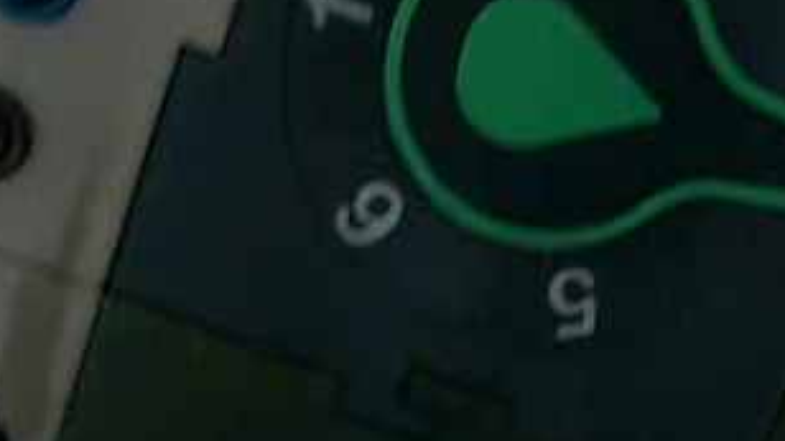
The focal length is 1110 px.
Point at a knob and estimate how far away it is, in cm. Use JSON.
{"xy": [549, 77], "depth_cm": 13.5}
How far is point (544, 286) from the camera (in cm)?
16.2
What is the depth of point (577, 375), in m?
0.17
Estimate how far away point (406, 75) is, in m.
0.14
